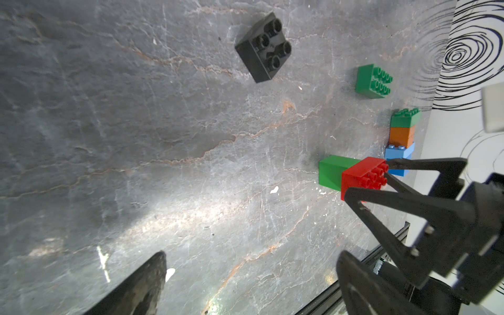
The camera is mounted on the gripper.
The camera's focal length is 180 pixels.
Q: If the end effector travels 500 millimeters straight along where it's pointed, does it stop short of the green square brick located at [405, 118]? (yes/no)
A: no
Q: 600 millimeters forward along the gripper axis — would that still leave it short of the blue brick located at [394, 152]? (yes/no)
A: no
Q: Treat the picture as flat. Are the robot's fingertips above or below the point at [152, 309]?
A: The robot's fingertips appear above the point at [152, 309] in the picture.
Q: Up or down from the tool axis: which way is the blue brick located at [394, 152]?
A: It's down in the gripper's frame.
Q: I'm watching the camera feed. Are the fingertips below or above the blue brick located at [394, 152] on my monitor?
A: The fingertips appear below the blue brick located at [394, 152] in the photo.
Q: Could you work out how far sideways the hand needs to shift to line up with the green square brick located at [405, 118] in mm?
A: Maybe 297 millimeters right.
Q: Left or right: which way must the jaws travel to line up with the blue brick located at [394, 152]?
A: The blue brick located at [394, 152]? right.
